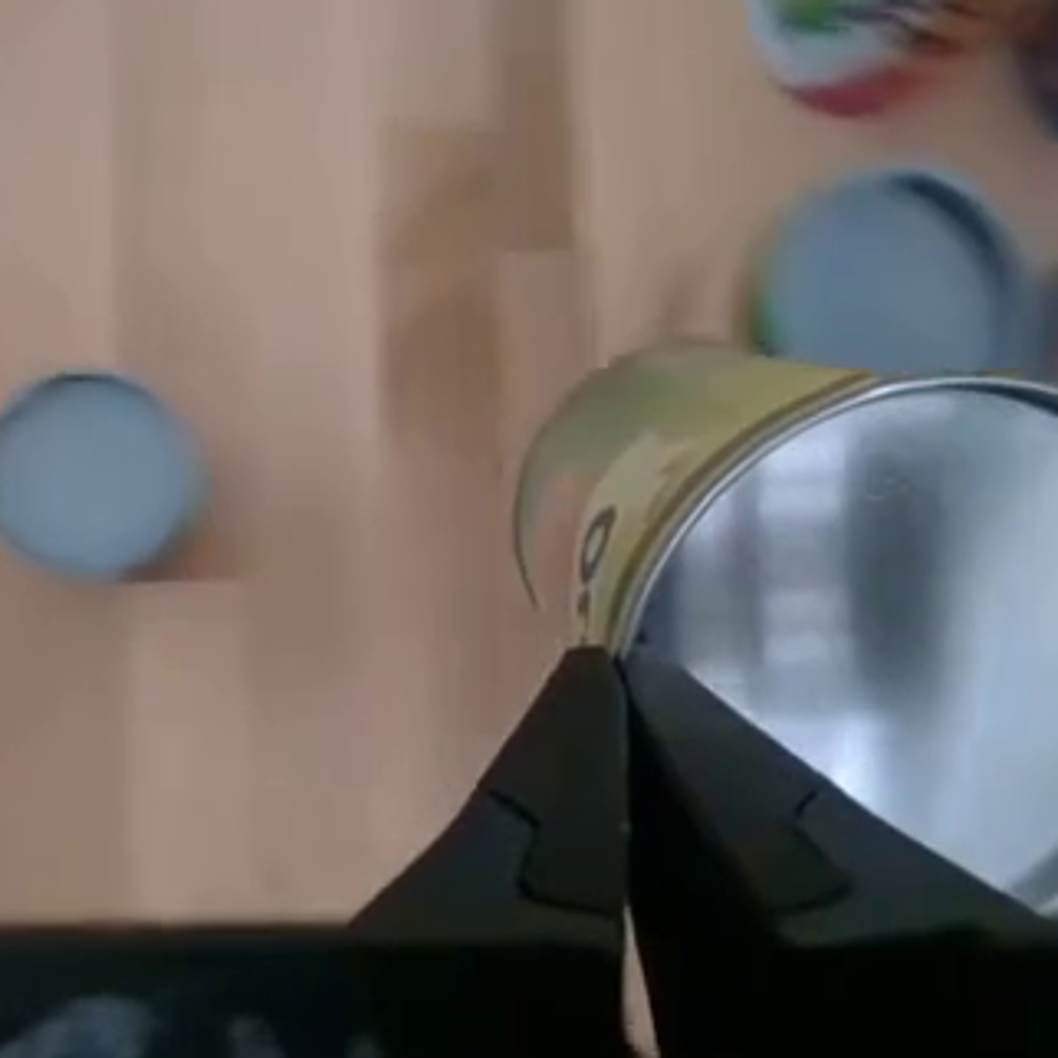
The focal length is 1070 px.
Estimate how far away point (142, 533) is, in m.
0.325
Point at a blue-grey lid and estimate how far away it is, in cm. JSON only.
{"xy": [90, 461], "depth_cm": 32.5}
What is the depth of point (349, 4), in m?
0.404
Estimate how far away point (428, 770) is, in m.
0.401
